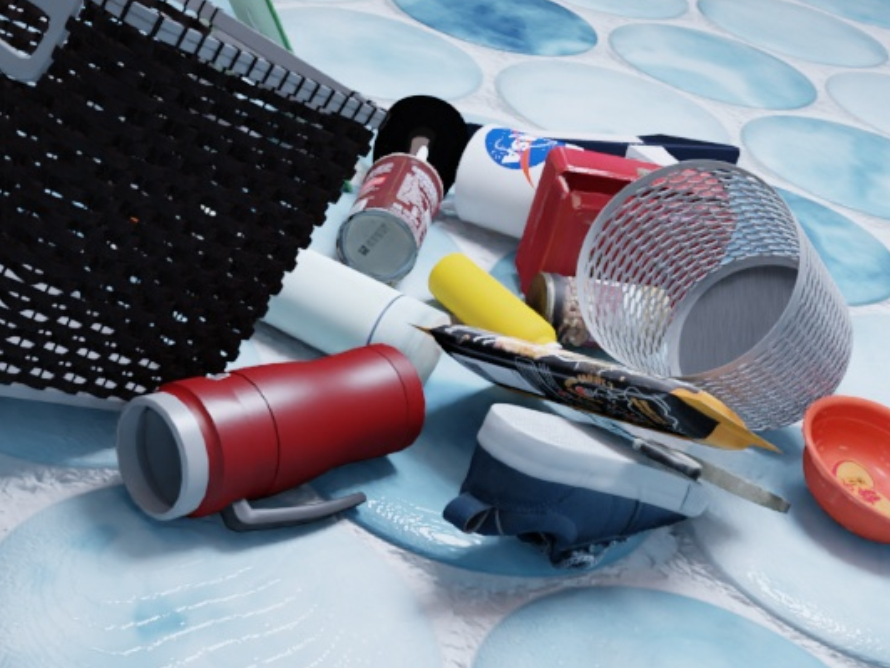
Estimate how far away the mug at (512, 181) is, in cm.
138.2
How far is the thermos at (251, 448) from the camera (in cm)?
98.3
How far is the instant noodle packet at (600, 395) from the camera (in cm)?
105.0
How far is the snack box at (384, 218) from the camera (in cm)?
130.0
